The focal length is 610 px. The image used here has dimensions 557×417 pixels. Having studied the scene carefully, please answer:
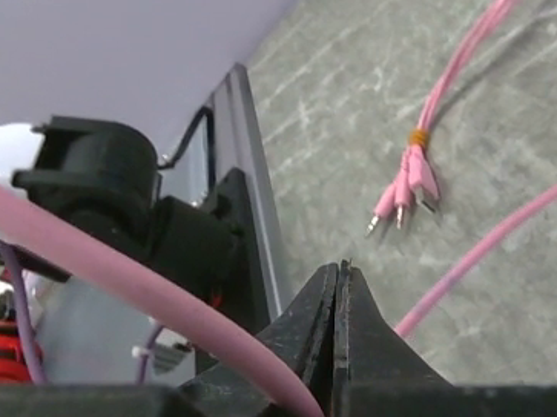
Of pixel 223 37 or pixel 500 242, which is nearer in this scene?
pixel 500 242

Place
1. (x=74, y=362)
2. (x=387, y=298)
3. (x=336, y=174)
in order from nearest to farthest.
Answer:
(x=387, y=298)
(x=336, y=174)
(x=74, y=362)

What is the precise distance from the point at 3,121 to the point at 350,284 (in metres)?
0.66

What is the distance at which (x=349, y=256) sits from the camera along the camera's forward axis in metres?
0.35

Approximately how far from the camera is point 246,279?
16.65 inches

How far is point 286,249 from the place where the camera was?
16.55 inches

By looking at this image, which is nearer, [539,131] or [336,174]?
[539,131]

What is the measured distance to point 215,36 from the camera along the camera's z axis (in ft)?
2.17

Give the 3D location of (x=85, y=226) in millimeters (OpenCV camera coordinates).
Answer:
(-114, 10, 377)

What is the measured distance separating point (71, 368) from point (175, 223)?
32.2 cm

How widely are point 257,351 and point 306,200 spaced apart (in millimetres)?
352

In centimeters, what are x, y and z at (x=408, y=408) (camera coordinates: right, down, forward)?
(0.7, 1.1, 3.2)

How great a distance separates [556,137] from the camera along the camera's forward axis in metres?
0.26

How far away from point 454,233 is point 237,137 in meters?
0.33

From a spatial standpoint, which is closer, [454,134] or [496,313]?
[496,313]

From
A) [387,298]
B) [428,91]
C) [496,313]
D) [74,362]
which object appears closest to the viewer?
[496,313]

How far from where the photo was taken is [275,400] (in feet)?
0.23

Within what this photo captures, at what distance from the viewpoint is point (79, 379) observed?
0.63 metres

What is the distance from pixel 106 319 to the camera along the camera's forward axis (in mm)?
640

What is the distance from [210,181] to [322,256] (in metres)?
0.23

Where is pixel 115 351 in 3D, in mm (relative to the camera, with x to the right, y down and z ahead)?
(-147, 132, 579)

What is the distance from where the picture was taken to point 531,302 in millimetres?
237

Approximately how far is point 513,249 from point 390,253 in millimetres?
82
